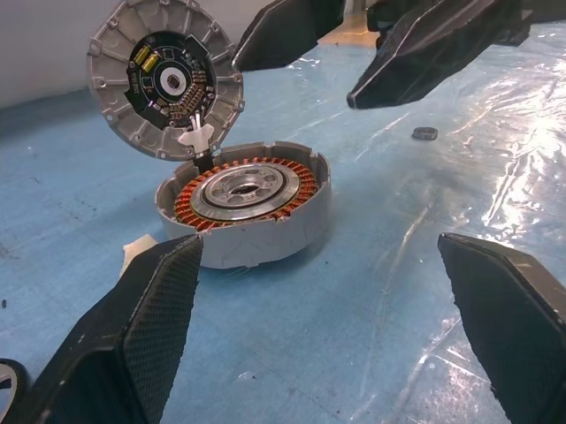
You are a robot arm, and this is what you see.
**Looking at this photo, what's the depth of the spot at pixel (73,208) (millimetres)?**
251

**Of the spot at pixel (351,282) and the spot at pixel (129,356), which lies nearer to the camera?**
spot at pixel (129,356)

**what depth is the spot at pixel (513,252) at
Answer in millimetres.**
80

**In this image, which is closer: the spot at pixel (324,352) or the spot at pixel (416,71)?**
spot at pixel (416,71)

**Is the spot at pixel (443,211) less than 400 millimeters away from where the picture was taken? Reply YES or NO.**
YES

